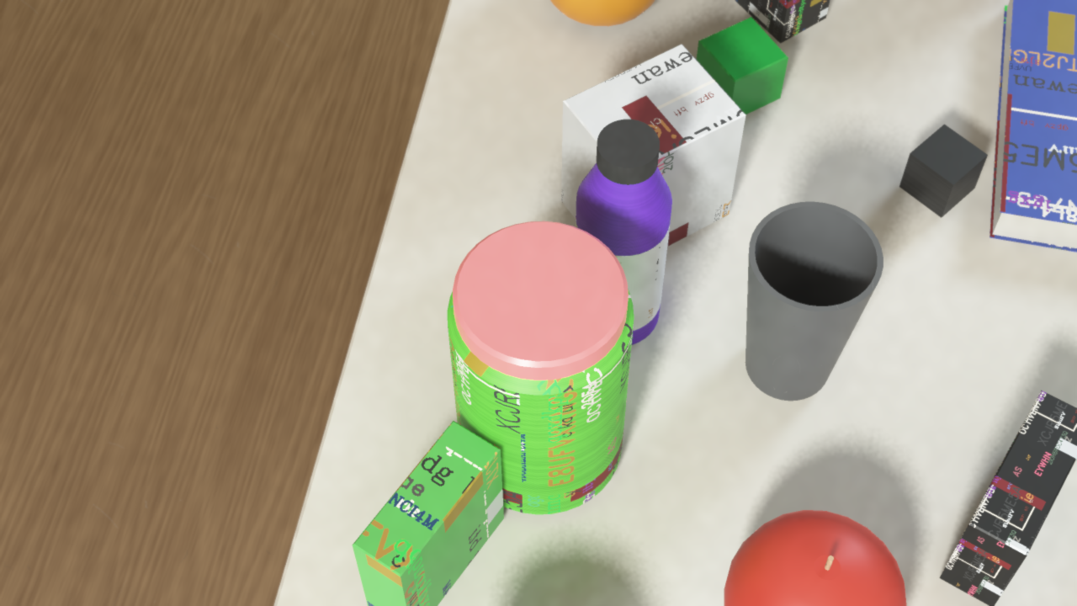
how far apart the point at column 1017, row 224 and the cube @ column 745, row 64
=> 0.181 m
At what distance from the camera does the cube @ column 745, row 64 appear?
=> 0.897 m
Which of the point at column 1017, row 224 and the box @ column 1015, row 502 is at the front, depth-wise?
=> the box @ column 1015, row 502
